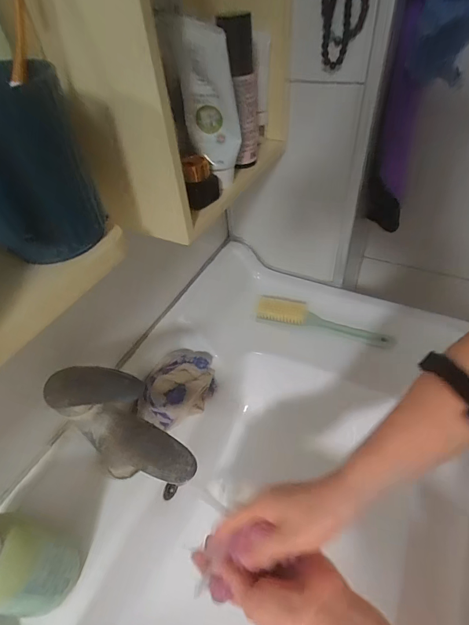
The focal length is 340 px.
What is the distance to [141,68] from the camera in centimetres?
23.7

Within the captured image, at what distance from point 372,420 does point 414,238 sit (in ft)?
1.159

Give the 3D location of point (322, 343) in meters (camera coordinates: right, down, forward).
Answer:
(0.146, 0.051, 0.570)

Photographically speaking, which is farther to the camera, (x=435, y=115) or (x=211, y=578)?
(x=435, y=115)

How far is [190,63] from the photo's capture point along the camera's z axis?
301mm

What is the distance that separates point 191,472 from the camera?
0.310 metres

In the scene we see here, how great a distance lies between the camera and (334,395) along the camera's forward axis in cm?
54.3

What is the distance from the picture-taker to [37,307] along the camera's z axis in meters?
0.237

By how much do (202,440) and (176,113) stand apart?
468 mm

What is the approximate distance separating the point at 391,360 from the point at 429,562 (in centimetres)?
25.3

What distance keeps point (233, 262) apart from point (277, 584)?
46.4cm

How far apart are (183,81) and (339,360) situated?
0.429 m

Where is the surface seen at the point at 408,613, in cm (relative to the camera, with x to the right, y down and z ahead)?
(18.7, 32.4, 37.1)

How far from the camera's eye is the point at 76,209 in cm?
24.7

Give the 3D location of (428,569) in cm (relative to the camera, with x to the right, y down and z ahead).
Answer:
(21.6, 28.5, 38.3)

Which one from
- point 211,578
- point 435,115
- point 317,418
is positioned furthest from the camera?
point 317,418

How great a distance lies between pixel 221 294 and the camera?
1.967 feet

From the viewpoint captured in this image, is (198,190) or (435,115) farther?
(435,115)

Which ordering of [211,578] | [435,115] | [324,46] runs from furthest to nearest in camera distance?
1. [435,115]
2. [324,46]
3. [211,578]

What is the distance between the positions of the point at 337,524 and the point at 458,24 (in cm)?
52.3

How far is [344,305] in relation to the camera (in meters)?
0.596

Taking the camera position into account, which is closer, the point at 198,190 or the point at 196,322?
the point at 198,190

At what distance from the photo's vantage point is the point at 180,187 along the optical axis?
298 millimetres
